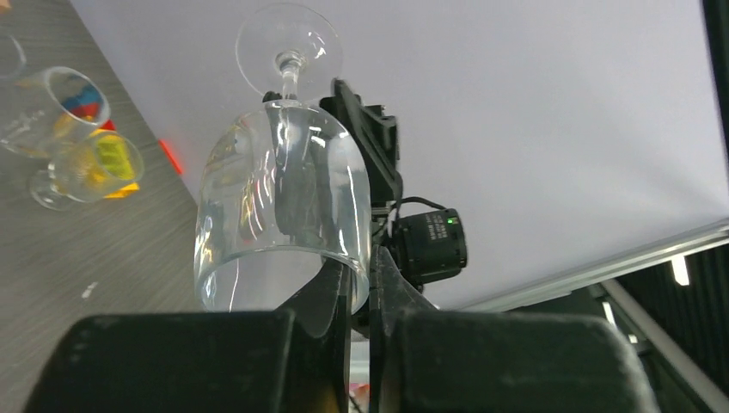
depth of the spot at pixel (570, 252)
Answer in cm. Answer in a sentence.

It's 75.4 centimeters away.

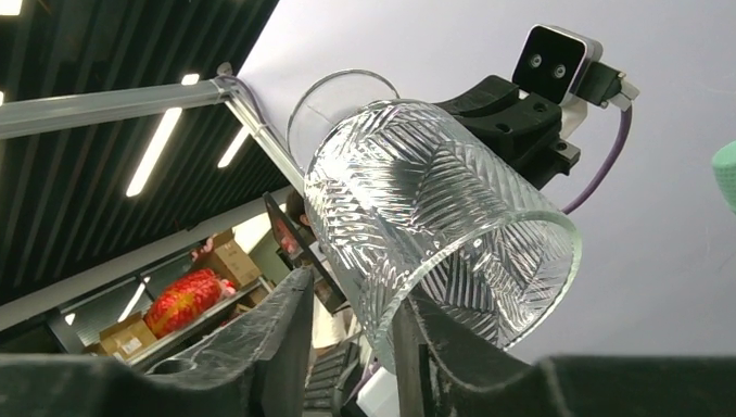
depth of the spot at pixel (61, 346)
Answer in cm. Answer in a sentence.

It's 338.0 centimeters away.

